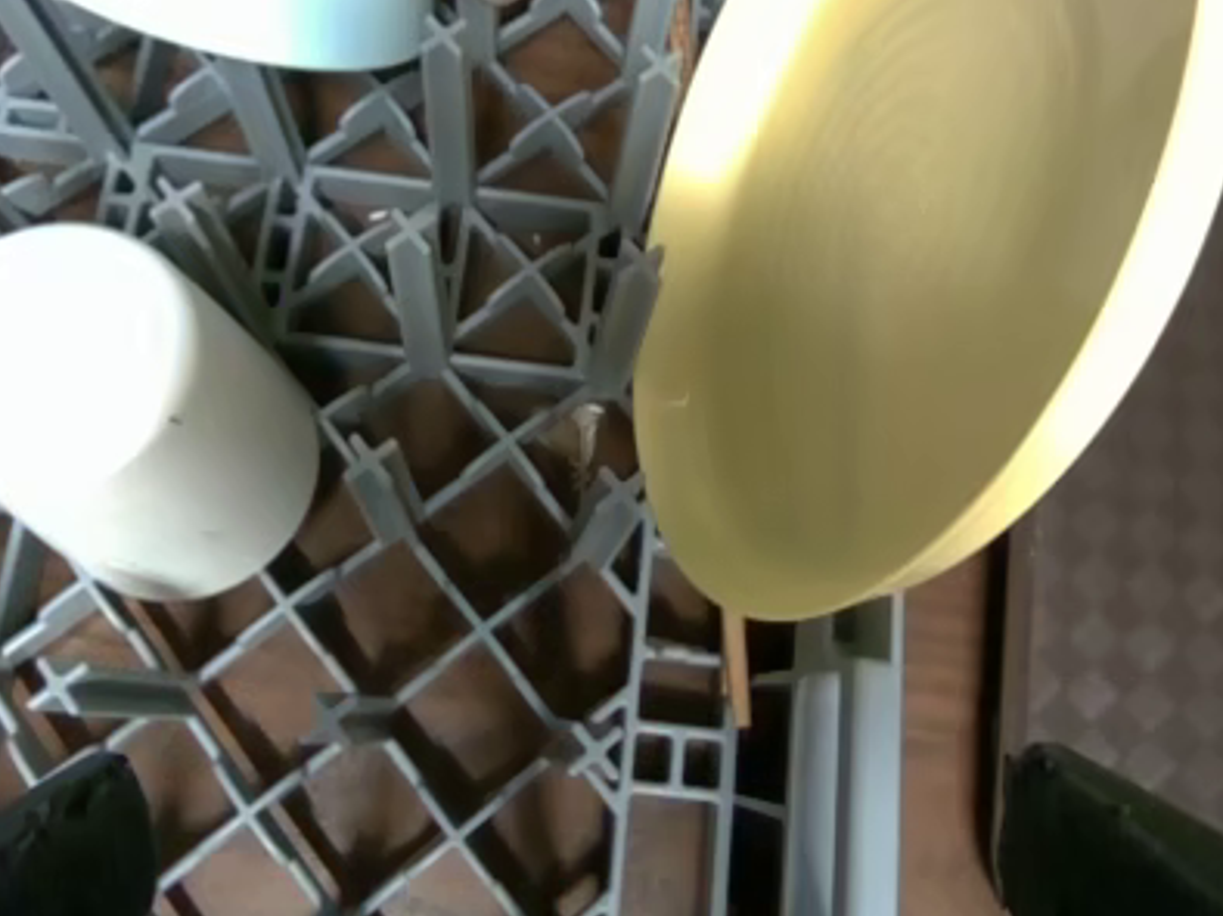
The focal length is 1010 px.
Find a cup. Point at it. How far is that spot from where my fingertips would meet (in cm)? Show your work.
Where the fingertips would meet: at (555, 803), depth ≈ 9.5 cm
Cup: at (107, 402), depth ≈ 19.5 cm
Ahead = object depth − fingertip depth = 19.5 − 9.5 = 10.0 cm
Right of the fingertips ≈ -8.8 cm
Down from the fingertips ≈ -4.2 cm
Distance = √(ahead² + right² + down²) = √(10.0² + (-8.8)² + (-4.2)²) = 14.0 cm
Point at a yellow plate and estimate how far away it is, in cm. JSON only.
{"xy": [954, 147], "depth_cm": 20.8}
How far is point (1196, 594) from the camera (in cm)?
31.2
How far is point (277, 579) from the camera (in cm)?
29.4
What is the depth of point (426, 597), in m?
0.296
